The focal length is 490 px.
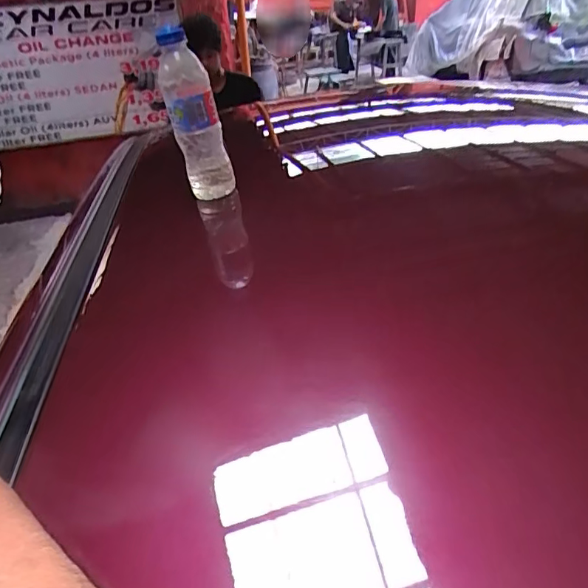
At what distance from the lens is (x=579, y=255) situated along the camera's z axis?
131.0 cm

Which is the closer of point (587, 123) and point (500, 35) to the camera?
point (587, 123)

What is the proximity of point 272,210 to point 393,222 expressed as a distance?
1.092 feet

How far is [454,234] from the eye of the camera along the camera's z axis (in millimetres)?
1232

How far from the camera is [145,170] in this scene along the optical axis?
3.869 ft

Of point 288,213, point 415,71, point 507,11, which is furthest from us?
point 415,71

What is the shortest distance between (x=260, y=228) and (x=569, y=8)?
1896mm

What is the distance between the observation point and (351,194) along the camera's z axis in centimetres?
123.5

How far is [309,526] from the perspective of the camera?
1034mm

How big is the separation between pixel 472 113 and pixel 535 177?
9.99 inches

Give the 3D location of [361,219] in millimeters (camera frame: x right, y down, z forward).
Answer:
(175, -192, 1260)

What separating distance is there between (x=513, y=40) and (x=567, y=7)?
0.264 m

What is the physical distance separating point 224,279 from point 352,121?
61.3cm

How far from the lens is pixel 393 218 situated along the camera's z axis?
1296mm

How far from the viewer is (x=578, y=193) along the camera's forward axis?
1249 millimetres

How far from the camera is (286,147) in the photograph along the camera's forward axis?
121.4 cm

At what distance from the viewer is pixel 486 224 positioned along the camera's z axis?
1.272 meters

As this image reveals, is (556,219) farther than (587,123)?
Yes

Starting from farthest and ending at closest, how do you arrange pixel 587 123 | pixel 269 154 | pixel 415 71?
pixel 415 71 → pixel 269 154 → pixel 587 123

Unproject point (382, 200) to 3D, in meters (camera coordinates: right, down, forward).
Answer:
(0.228, -0.241, 1.256)

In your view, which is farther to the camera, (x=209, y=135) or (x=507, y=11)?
(x=507, y=11)

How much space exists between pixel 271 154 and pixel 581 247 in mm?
858

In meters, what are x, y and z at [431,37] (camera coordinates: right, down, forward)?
(0.589, -1.097, 2.083)
